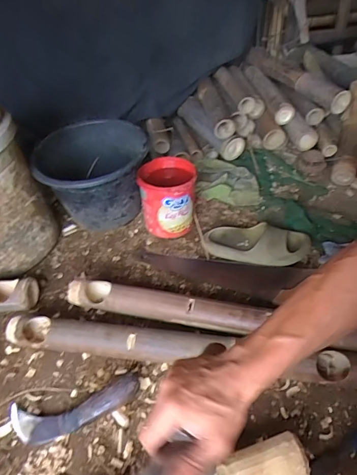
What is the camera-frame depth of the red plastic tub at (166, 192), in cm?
91.9
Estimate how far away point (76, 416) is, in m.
0.60
